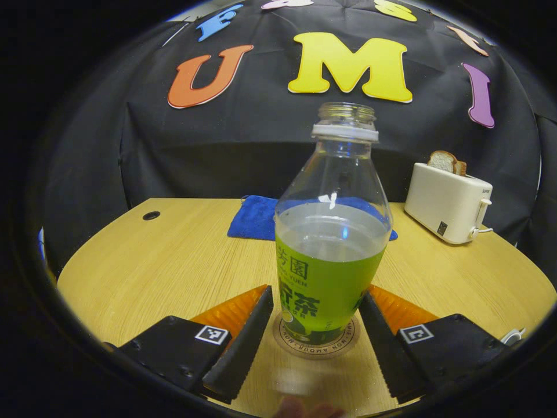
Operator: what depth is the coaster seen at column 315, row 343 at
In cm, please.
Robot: 11.8 centimetres.
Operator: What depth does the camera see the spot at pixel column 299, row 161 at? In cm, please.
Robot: 44.7 centimetres.
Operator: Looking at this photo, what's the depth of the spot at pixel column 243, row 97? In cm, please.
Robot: 40.2 centimetres.
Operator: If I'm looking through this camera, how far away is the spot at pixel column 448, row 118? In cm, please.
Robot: 28.9 centimetres.
